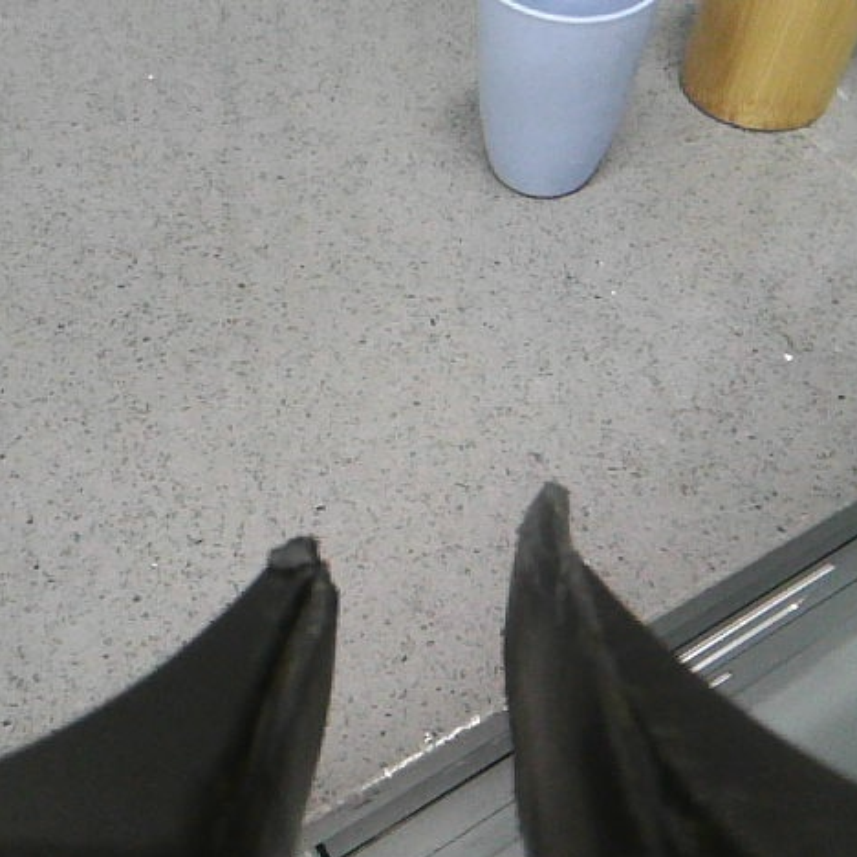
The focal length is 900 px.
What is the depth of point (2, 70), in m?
0.50
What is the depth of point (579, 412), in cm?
37.6
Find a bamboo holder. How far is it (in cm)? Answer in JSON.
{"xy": [766, 65], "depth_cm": 44.6}
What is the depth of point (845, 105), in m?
0.49
